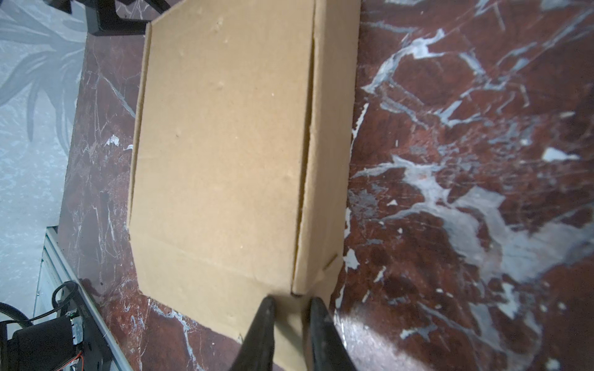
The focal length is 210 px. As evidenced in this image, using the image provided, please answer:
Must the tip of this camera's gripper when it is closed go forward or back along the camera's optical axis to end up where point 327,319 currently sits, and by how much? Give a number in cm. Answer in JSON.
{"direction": "back", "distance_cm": 1.7}

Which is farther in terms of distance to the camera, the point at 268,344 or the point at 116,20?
the point at 116,20

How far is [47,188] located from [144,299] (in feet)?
1.55

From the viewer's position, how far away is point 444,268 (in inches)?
3.90

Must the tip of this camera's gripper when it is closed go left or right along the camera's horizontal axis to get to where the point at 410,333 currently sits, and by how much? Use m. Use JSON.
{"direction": "right", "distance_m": 0.062}

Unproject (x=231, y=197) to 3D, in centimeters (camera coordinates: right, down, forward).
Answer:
(-2.9, 0.5, 10.5)

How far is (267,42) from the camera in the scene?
102 mm

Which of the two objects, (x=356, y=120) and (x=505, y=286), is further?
(x=356, y=120)

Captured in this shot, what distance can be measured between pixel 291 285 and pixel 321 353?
1.00 inches

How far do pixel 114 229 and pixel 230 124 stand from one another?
0.972ft

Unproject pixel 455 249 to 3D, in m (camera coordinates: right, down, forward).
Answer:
(0.077, 0.027, 0.097)

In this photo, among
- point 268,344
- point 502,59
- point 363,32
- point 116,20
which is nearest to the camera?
point 268,344

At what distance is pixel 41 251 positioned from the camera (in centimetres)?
50.0

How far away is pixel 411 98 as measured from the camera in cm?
11.0

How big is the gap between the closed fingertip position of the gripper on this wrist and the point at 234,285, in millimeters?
27

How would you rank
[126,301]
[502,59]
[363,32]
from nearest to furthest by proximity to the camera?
[502,59] → [363,32] → [126,301]

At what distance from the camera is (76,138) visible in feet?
1.35

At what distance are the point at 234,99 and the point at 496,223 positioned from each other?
13.3cm

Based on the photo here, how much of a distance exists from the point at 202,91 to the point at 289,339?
12.9cm

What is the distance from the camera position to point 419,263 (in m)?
0.10

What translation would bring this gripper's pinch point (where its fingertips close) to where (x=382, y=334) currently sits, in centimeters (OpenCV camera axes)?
(5.0, 2.3, 1.7)

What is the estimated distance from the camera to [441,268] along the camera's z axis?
0.327ft

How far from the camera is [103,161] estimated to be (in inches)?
13.05

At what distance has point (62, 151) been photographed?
0.48 m

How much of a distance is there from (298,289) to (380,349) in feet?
0.22

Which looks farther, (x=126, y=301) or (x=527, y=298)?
(x=126, y=301)

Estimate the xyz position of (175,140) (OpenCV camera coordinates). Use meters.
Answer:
(-0.073, -0.028, 0.135)
